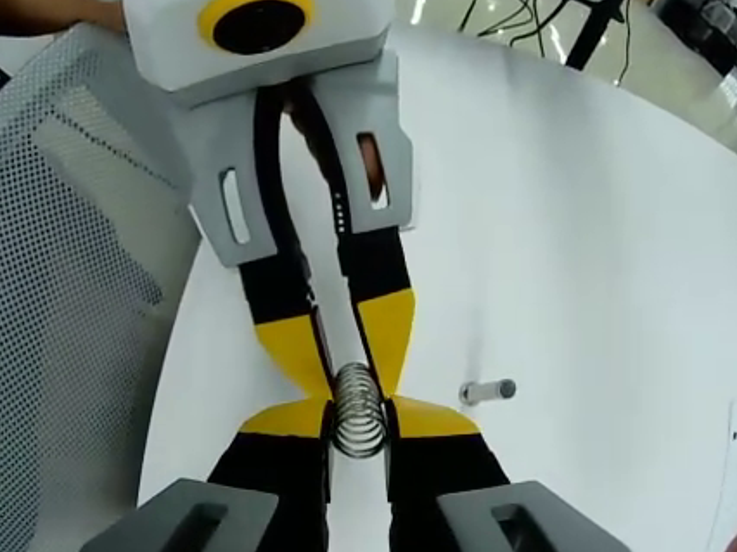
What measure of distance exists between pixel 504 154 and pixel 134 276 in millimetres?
337

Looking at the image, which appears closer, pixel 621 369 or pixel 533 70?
pixel 621 369

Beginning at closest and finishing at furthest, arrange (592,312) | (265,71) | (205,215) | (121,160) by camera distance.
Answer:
1. (265,71)
2. (205,215)
3. (121,160)
4. (592,312)

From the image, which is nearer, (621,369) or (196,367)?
(196,367)

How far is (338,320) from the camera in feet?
0.81

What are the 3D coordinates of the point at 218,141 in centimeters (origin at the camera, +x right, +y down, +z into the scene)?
(-5.0, -4.5, 11.1)

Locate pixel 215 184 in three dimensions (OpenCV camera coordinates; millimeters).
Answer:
(-52, -31, 114)

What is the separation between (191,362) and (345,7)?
0.23m

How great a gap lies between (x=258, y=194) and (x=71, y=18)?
18.6cm

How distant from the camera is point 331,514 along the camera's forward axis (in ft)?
0.65

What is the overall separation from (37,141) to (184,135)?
131 mm

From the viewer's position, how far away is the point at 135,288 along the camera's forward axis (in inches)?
9.49

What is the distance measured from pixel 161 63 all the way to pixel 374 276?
94 millimetres

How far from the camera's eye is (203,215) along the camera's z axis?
11.6 cm

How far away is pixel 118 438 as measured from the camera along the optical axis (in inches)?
8.60

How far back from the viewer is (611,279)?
28.1cm

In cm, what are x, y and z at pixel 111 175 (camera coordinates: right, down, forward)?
(-17.7, -6.6, 20.2)

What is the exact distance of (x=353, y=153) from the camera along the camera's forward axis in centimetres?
11.9

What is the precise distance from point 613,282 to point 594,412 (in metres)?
0.12

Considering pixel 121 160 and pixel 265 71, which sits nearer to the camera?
pixel 265 71

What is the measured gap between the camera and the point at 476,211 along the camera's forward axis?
290 mm

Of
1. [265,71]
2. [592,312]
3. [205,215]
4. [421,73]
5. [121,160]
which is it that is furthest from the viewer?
[421,73]

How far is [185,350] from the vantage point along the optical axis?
0.745ft
